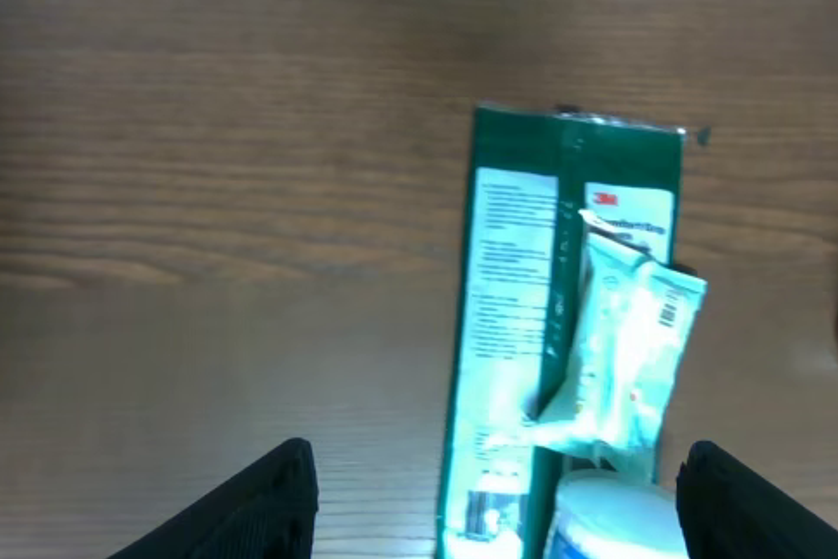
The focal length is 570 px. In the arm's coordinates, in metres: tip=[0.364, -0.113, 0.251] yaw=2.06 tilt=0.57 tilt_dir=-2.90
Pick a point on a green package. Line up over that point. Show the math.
Green package: pixel (556, 164)
Spot straight below the gripper: (426, 366)
Gap right in the picture: about 0.078 m
Gap up in the picture: about 0.128 m
Picture right, in the arm's axes = (cos(yaw), sin(yaw)) = (cos(2.06), sin(2.06)) = (-0.470, 0.883)
Picture up, in the arm's axes = (-sin(yaw), cos(yaw)) = (-0.883, -0.470)
Move = gap right * picture right + gap up * picture up = 0.078 * (-0.470, 0.883) + 0.128 * (-0.883, -0.470) = (-0.150, 0.009) m
New position = tip + move = (0.364, -0.113) + (-0.150, 0.009) = (0.214, -0.104) m
Distance to move = sqrt((-0.150)^2 + 0.009^2) = 0.150 m
Lined up to begin with (within 0.02 m)? 0.150 >= 0.02, so no
